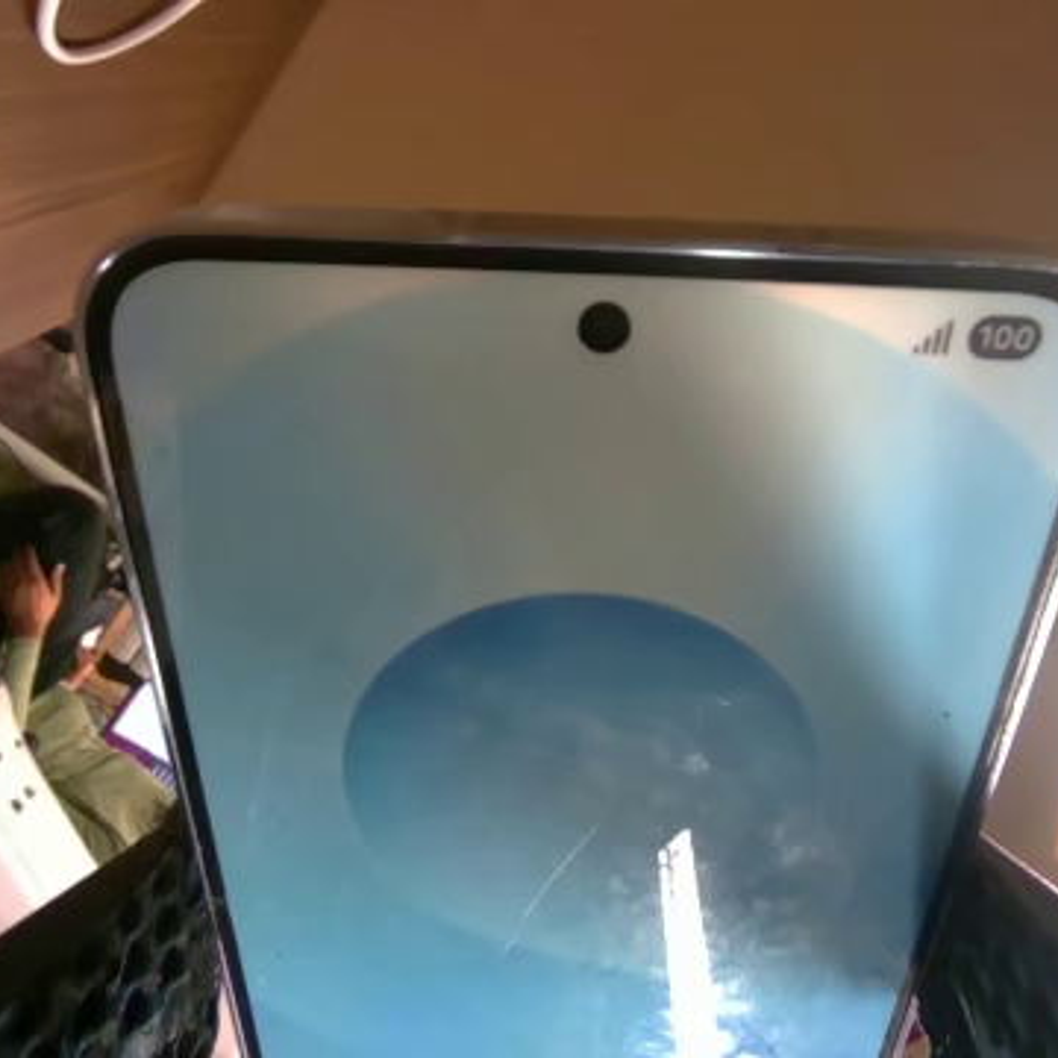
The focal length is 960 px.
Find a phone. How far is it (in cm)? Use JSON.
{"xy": [606, 515], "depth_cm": 7.2}
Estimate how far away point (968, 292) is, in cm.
6.5
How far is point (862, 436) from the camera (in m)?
0.069
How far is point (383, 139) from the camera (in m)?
0.827
